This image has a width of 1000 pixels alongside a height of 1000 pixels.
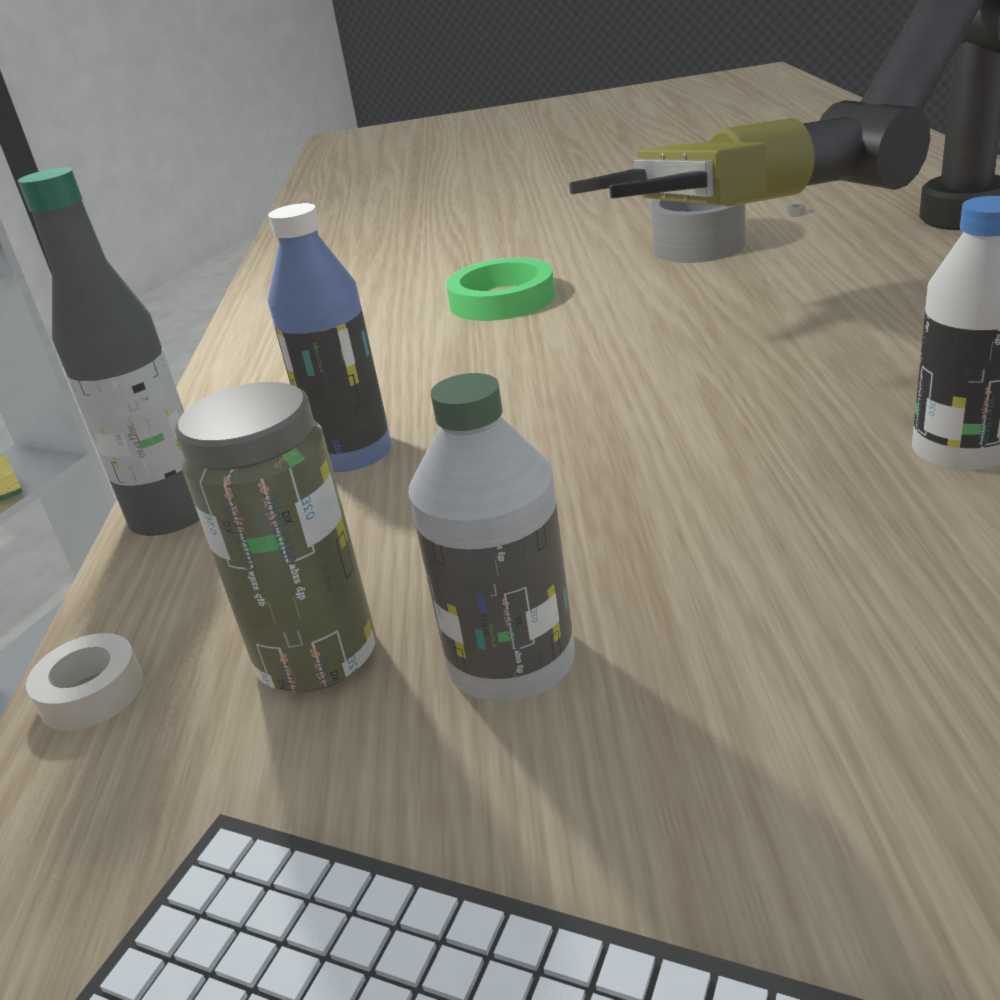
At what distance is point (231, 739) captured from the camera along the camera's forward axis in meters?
0.478

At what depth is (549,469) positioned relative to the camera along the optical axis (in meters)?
0.442

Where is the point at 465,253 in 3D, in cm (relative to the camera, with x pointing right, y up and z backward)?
(-3.8, 27.4, -108.0)

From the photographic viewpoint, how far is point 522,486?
16.66 inches

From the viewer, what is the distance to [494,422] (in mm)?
423

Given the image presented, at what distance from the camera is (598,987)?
1.079ft

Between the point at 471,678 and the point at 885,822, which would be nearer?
the point at 885,822

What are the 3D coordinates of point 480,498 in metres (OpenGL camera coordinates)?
(-0.008, 0.001, -0.418)

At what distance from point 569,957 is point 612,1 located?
3.671 m

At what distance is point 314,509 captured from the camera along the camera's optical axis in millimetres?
450

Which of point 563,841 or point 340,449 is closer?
point 563,841

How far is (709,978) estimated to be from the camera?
0.327 meters

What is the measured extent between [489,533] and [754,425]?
313 millimetres

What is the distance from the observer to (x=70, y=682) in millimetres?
528

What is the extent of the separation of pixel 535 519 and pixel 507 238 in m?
0.742

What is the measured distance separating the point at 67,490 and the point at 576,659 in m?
1.317

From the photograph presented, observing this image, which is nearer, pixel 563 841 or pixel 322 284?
pixel 563 841
